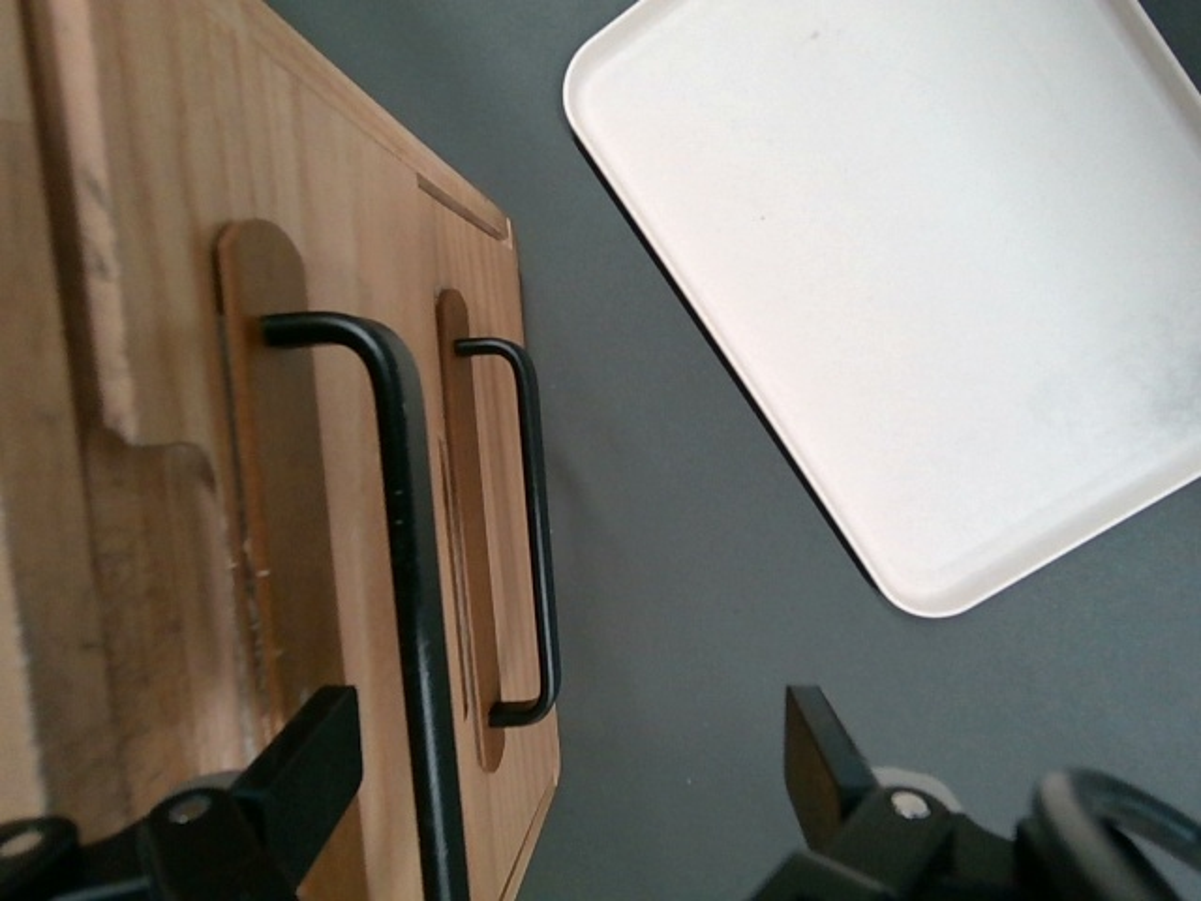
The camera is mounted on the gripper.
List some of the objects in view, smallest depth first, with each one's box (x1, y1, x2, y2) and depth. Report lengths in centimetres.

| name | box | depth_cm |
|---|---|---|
| wooden cabinet | [0, 0, 557, 899] | 14.5 |
| white tray | [565, 0, 1201, 616] | 39.2 |

